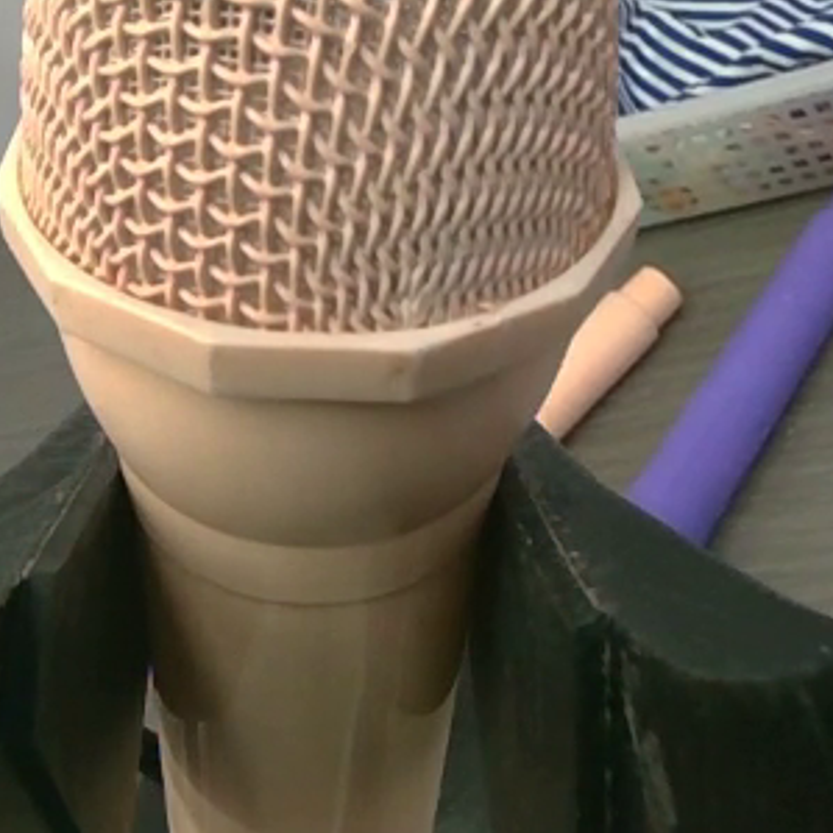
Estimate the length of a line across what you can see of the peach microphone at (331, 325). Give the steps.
Actual size ≈ 3.8 cm
Edges: (57, 325), (575, 325)
Size in the image = 575 - 57 = 518 px
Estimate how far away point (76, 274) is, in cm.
8.5
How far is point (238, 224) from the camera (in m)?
0.080
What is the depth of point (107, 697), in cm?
10.0
